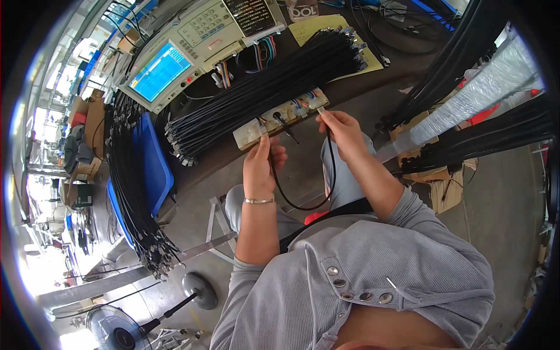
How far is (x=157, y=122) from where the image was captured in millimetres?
479

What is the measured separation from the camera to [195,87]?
0.442m

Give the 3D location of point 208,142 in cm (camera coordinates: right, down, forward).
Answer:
(-18.4, -9.5, 39.9)

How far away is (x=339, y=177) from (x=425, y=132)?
280 millimetres

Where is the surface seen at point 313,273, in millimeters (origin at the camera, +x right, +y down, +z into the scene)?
(39, 128, 226)

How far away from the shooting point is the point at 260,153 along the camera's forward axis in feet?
1.173

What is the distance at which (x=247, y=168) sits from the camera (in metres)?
0.359

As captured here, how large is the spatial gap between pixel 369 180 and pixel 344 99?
0.212 meters

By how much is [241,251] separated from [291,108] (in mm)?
329

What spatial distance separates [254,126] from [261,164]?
0.102 m

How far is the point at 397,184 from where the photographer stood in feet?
1.041

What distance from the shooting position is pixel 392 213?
0.325 metres

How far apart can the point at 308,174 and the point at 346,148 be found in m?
0.694

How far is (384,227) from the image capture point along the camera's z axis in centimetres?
25.0

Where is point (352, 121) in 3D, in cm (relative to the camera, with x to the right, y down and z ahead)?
(13.9, -12.5, 33.9)

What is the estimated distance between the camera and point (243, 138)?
15.63 inches

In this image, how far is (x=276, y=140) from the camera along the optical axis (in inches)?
15.39
